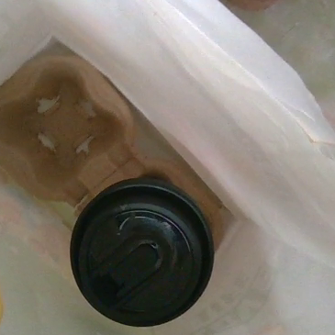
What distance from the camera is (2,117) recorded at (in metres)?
0.27

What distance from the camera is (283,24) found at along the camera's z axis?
0.38 metres

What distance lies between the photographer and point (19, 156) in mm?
267

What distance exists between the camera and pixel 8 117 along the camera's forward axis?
277mm

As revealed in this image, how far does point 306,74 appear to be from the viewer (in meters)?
0.38

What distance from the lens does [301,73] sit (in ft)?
1.25
